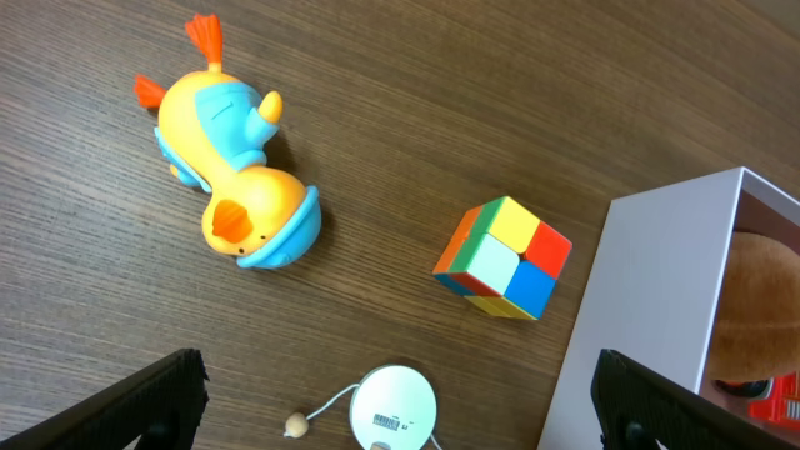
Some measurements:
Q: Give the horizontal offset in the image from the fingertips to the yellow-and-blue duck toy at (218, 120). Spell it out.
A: three inches to the left
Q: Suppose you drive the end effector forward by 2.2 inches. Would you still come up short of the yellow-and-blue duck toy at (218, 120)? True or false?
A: true
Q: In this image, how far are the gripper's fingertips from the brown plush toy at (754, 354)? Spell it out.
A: nine inches
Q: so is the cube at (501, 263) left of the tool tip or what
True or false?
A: false
